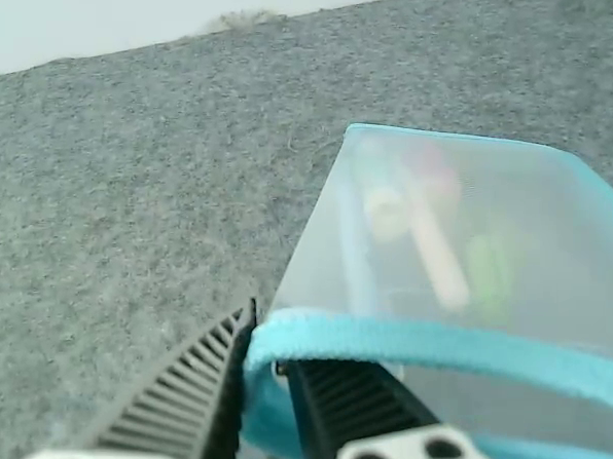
Next: the spot at column 554, row 86 or the spot at column 200, row 306, which is closer to the camera?

the spot at column 200, row 306

how far away is the spot at column 185, row 406 from the camera in this shot
No need to be exact.

approximately 0.08 meters

So how far away from us is the spot at column 12, row 171 in this picture? No need to be exact.

approximately 0.28 meters

what's the real distance the spot at column 554, row 86 to the spot at column 156, row 344
No need to be exact.

approximately 0.26 meters

Along the viewing direction, how far away is the spot at column 233, row 124? No need to be exact.

approximately 0.28 meters

